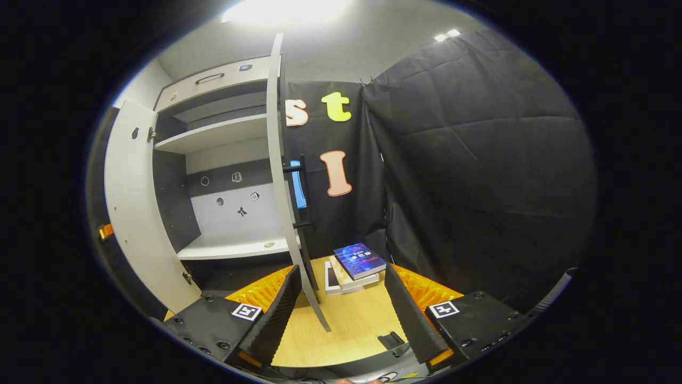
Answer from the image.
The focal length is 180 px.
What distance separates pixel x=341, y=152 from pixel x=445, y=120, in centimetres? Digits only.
67.0

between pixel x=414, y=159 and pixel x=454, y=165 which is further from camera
pixel x=414, y=159

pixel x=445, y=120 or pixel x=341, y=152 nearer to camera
pixel x=445, y=120

